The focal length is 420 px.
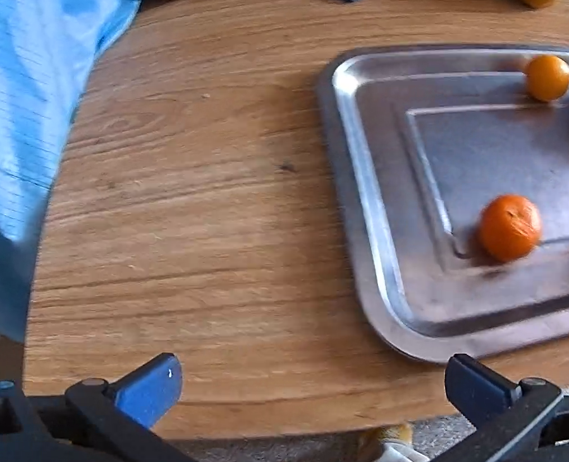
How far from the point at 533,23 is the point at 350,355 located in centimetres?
32.5

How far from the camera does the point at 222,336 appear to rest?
19.5cm

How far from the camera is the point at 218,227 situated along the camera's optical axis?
22.4 cm

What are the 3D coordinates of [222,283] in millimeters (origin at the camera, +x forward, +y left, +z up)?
(208, 32, -26)

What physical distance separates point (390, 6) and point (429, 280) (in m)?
0.24

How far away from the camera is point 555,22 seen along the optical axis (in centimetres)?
28.6

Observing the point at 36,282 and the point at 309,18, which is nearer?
the point at 36,282

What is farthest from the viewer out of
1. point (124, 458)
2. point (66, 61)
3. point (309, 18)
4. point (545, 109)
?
point (309, 18)

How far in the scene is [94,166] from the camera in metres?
0.26

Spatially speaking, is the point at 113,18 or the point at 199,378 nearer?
the point at 199,378

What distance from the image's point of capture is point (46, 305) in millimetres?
214

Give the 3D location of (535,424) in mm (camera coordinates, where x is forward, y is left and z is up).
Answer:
(67, -51, -40)

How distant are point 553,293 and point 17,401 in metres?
0.23

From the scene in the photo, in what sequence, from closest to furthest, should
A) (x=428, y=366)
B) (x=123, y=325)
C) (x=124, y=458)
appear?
1. (x=124, y=458)
2. (x=428, y=366)
3. (x=123, y=325)

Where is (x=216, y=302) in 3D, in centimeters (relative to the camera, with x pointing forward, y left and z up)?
(20.4, 3.4, -3.5)

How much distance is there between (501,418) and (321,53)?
27.1 centimetres

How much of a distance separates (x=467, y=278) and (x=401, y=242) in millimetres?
39

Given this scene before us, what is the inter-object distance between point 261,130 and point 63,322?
165mm

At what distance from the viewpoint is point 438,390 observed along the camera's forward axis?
0.559 feet

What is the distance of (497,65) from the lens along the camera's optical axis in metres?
0.25

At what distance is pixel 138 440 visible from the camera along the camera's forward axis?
69 millimetres

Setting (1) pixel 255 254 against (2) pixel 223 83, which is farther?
(2) pixel 223 83

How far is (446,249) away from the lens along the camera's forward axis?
202 mm
